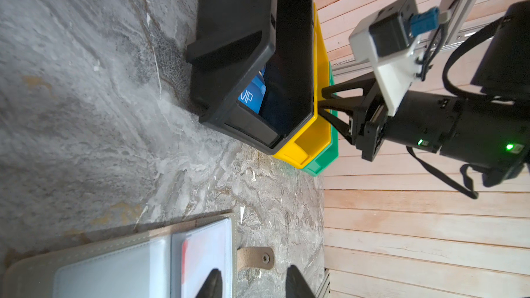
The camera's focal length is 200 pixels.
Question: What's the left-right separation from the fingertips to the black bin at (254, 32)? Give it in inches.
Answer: Right: 0.1 inches

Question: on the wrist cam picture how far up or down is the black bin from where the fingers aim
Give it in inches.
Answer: Up: 4.0 inches

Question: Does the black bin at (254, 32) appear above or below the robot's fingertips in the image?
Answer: Above

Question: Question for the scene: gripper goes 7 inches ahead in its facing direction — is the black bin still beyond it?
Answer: No

